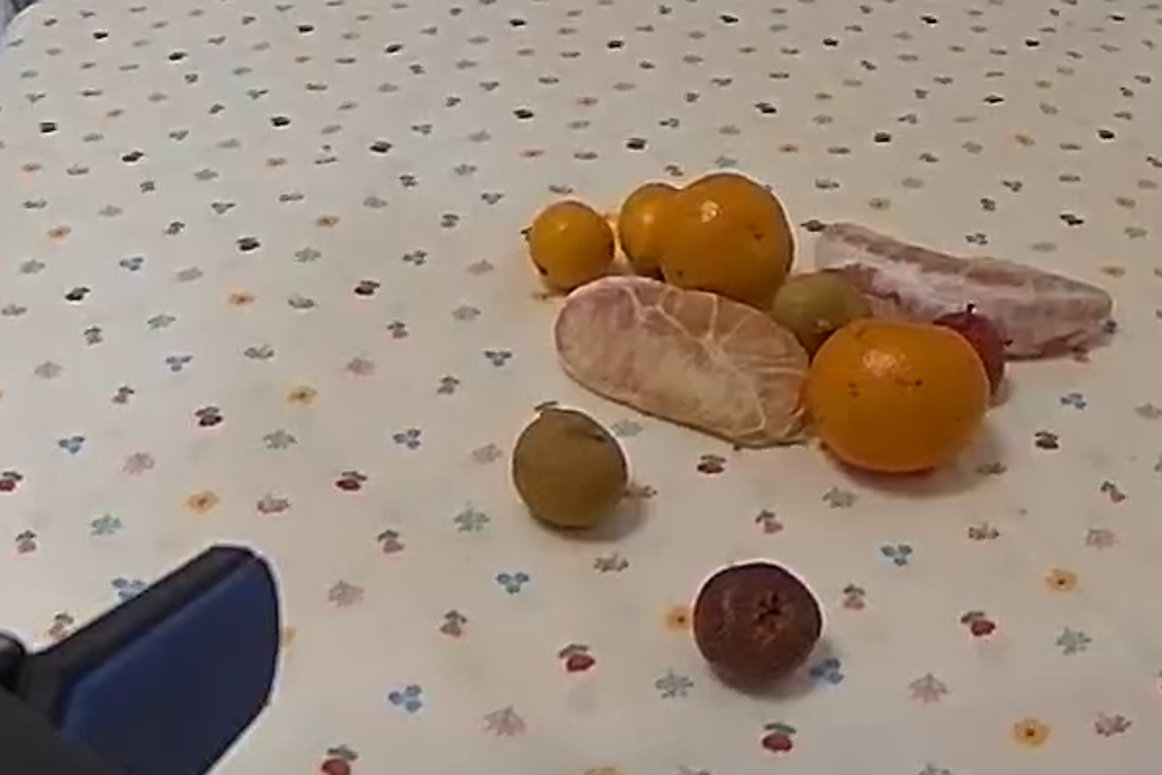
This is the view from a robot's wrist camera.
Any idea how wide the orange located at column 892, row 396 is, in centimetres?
My estimate is 4.6 cm.
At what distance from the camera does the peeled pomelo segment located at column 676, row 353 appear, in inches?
Depth: 14.9 in.
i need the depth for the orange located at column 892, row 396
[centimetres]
The depth is 34.6 cm.
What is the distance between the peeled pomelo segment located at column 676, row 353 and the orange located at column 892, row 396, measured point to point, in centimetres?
They're about 6.3 cm apart.
